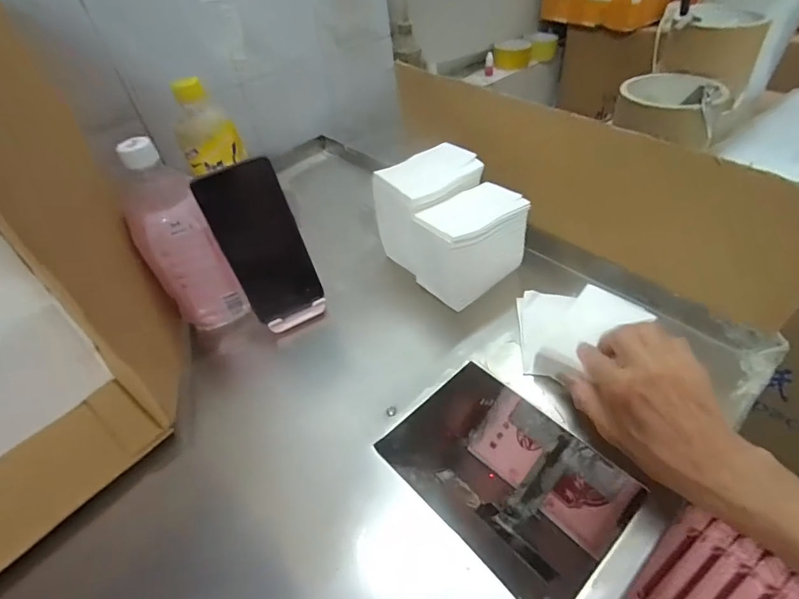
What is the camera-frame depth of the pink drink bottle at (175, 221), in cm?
44.0
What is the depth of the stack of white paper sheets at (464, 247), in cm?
45.7
